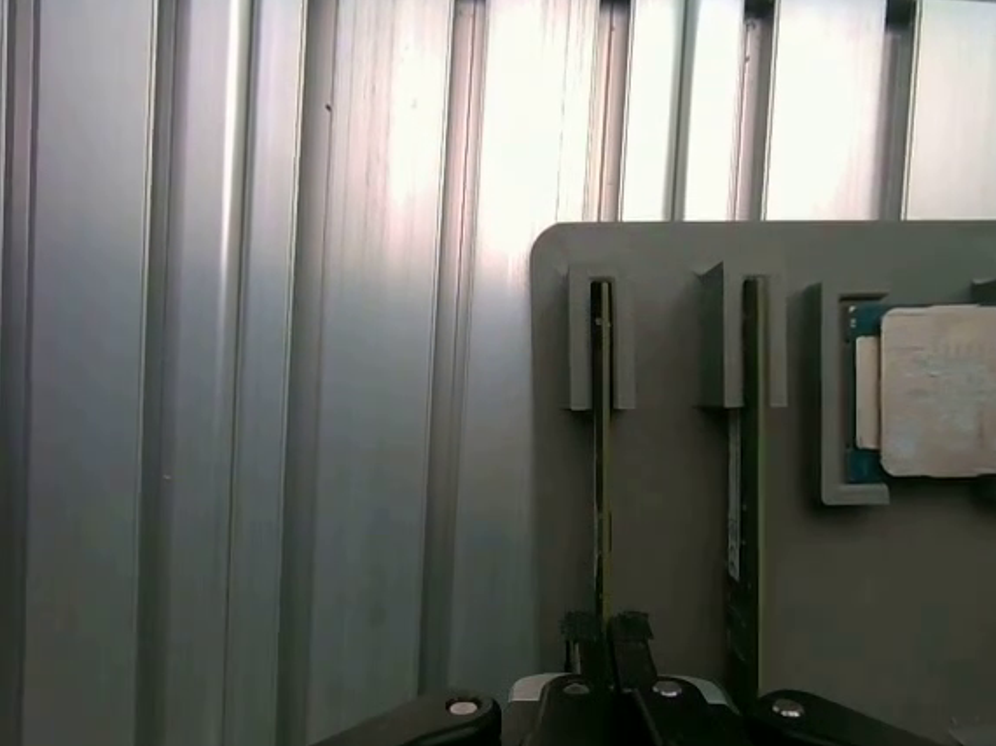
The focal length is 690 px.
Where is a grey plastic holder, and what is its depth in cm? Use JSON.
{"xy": [722, 285], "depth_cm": 16.4}
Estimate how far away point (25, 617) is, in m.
0.19
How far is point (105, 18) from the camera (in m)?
0.18
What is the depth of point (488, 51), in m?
0.19
